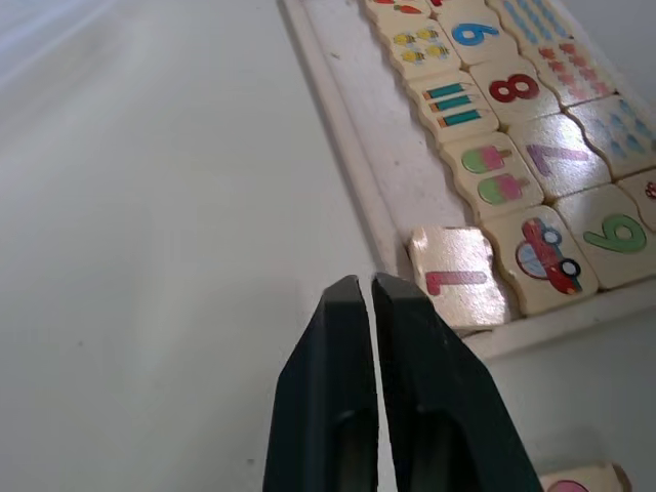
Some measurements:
Operator: Would you say the point at (564, 364) is behind the point at (438, 128), depth-wise, from the camera's view? Yes or no?
Robot: no
Operator: Would you say the point at (529, 161) is behind the point at (547, 476), depth-wise, from the camera's view? Yes or no?
Robot: yes
Operator: Would you say the point at (439, 194) is behind the point at (175, 477), depth-wise, from the camera's view? Yes or no?
Robot: yes
